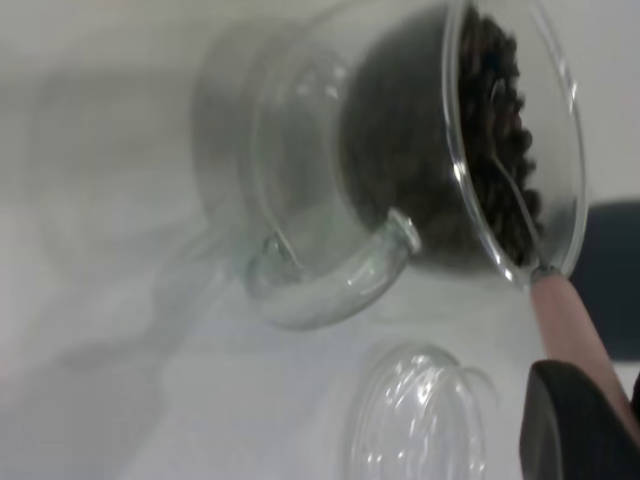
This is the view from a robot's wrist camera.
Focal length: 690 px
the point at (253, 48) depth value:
24 centimeters
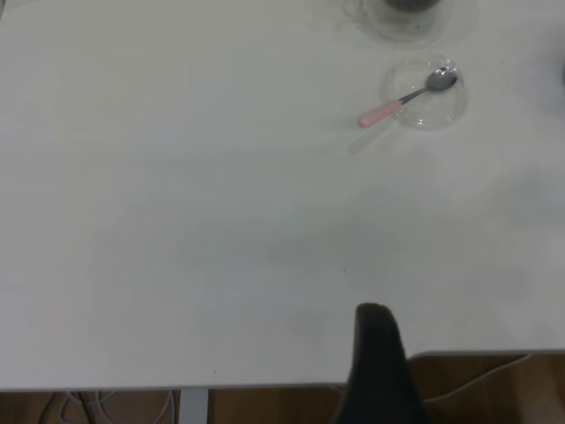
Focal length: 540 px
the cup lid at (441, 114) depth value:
57 centimeters
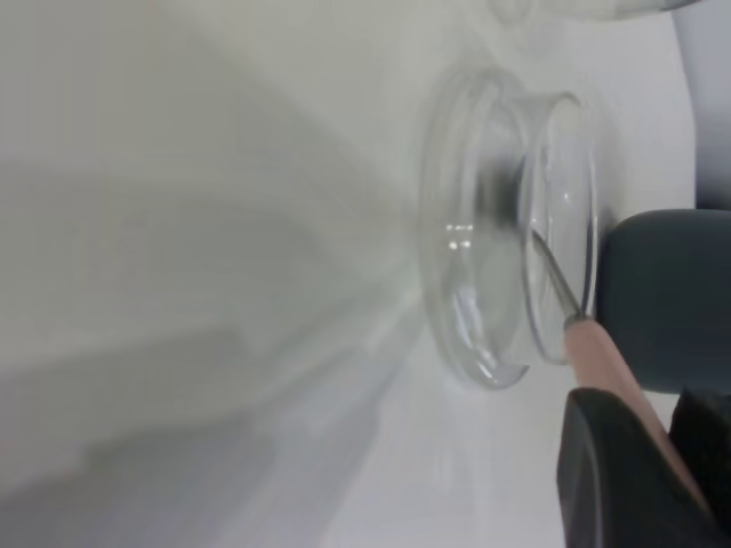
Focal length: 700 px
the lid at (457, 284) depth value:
19 centimeters
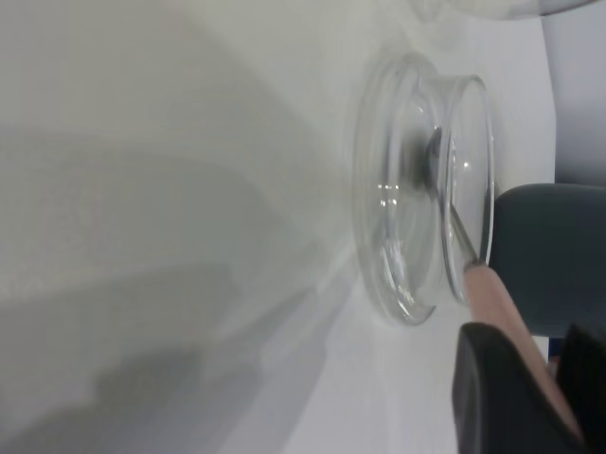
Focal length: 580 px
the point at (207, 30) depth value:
11 centimeters
